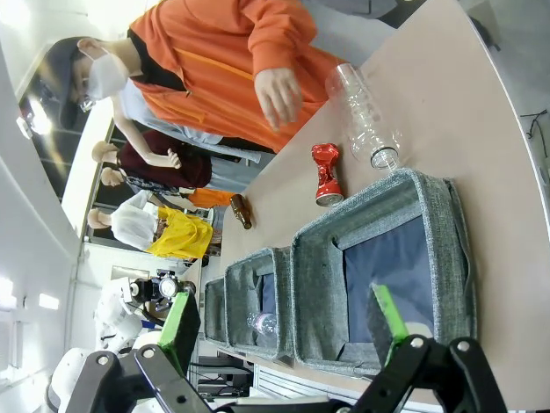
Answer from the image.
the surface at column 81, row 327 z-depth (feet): 14.2
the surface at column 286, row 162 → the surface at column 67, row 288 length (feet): 16.4
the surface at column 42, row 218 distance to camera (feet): 10.2
